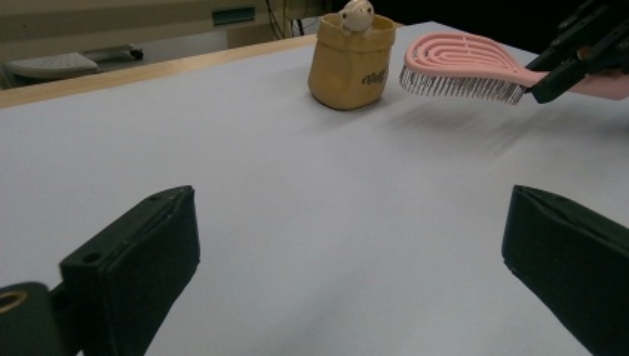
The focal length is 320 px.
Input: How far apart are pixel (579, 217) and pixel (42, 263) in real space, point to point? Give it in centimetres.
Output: 23.2
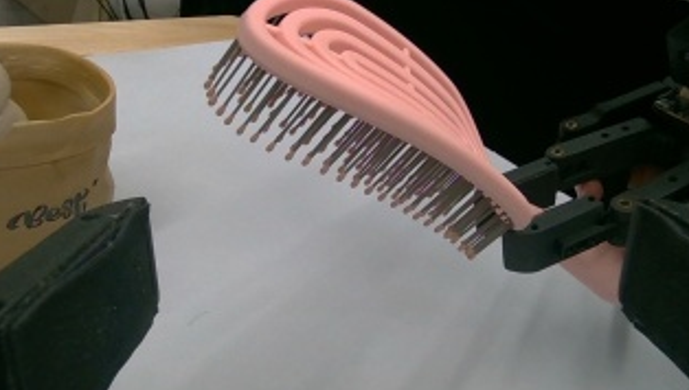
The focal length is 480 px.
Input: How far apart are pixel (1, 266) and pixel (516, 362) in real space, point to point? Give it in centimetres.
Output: 25.7
